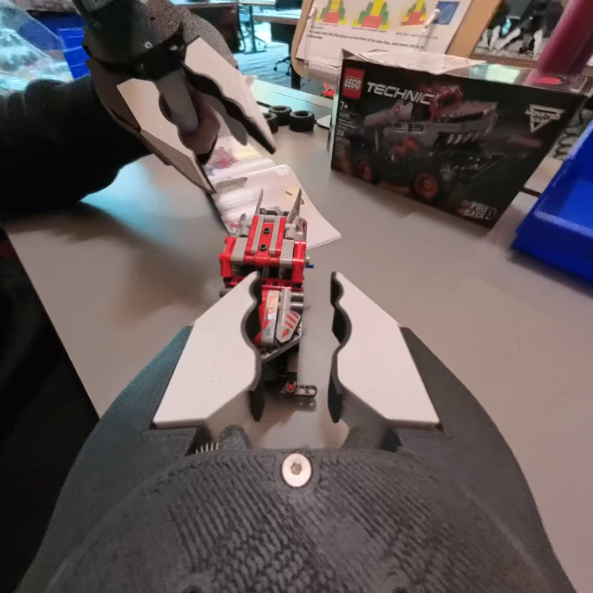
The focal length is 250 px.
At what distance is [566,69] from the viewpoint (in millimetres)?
352

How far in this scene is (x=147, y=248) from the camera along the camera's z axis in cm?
30.0

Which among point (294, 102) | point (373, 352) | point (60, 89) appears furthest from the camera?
point (294, 102)

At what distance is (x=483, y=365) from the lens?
21.2cm

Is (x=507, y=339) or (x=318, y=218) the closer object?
(x=507, y=339)

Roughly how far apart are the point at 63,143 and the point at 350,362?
1.280 ft

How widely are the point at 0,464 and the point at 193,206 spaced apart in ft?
1.083

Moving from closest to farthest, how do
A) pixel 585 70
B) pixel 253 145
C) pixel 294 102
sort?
pixel 253 145
pixel 294 102
pixel 585 70

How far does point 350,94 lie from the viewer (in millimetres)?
344

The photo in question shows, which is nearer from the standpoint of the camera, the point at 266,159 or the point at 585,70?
the point at 266,159

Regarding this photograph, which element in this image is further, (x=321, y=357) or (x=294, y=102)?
(x=294, y=102)

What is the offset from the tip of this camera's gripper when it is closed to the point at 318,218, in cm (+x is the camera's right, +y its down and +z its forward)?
(3.0, -9.3, 18.8)

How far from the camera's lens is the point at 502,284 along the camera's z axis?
10.58 inches

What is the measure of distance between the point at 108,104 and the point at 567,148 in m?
0.842

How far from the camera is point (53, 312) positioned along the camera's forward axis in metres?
0.241

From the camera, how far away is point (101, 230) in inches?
12.63

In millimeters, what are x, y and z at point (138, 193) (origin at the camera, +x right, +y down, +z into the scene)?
(-240, -157, 378)

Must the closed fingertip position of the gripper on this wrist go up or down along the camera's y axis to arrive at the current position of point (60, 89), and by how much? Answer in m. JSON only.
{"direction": "up", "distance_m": 0.200}

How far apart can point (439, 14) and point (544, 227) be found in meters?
0.341

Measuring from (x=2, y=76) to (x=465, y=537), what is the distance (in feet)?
3.960

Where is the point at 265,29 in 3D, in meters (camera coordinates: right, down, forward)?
(-0.626, -5.342, 4.972)

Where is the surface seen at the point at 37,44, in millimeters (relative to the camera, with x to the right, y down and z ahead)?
(-712, -694, 684)

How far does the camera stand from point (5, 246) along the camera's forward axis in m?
0.310

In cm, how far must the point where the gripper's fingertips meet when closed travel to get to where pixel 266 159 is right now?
36.6

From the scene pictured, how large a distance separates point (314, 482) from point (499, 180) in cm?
38.1

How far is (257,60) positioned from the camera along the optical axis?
13.939 ft

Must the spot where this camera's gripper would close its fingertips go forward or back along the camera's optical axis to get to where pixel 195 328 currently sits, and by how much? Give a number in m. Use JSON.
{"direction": "back", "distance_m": 0.062}
